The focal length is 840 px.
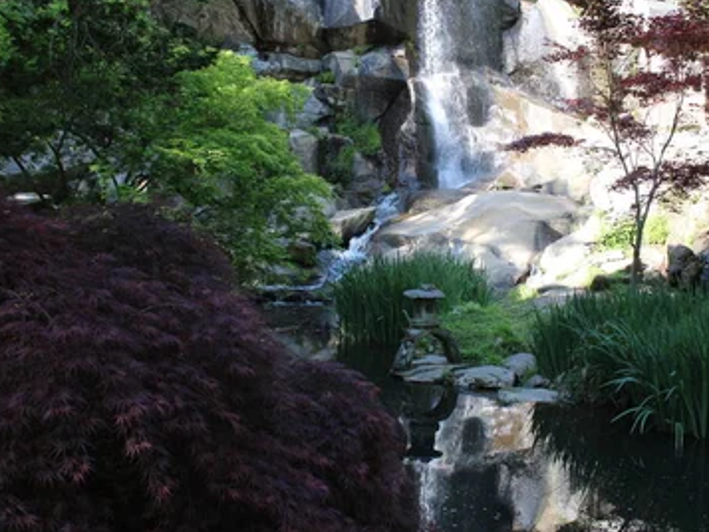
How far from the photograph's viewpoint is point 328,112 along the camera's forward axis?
57.0ft

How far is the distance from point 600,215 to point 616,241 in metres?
0.58

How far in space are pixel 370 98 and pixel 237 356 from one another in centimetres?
1596

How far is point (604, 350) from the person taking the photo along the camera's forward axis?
19.1 feet

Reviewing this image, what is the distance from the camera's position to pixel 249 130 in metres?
7.98

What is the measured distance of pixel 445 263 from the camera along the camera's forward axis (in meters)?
9.20

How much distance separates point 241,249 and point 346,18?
1126 centimetres

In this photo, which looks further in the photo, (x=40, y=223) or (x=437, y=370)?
(x=437, y=370)

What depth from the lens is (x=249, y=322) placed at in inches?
93.4

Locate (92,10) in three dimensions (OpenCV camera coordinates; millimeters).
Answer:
(-1386, -1357, 4539)

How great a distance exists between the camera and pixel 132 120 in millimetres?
5043

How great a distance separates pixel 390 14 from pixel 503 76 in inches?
110

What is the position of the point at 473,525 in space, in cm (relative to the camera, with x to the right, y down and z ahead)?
(57, 123, 405)

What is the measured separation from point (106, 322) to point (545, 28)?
1731 cm

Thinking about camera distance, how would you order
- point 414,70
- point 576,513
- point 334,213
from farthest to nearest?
1. point 414,70
2. point 334,213
3. point 576,513

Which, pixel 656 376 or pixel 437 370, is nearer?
pixel 656 376

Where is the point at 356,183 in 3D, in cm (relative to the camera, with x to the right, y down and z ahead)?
(5, -161, 1645)

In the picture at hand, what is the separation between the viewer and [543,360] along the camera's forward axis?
21.7 feet

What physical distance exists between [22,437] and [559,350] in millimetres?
5225

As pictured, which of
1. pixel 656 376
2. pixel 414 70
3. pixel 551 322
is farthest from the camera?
pixel 414 70

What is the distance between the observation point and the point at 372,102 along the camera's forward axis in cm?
1767

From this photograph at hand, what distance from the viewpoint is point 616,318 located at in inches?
235

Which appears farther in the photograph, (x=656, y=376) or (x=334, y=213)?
(x=334, y=213)
